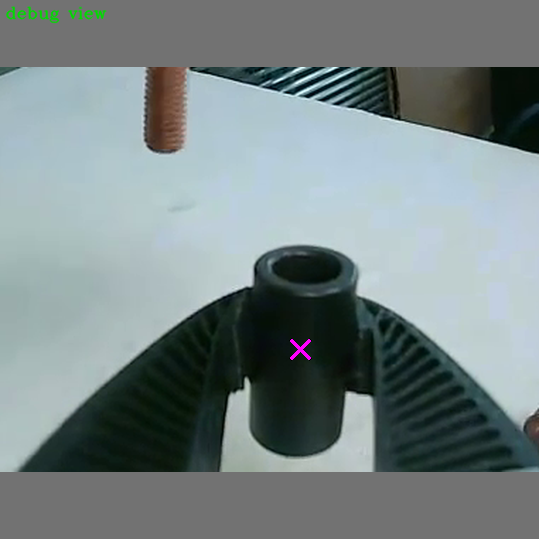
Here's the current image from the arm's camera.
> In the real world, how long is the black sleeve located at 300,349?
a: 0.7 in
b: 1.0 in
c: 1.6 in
c
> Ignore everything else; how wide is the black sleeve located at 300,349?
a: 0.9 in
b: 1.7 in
a
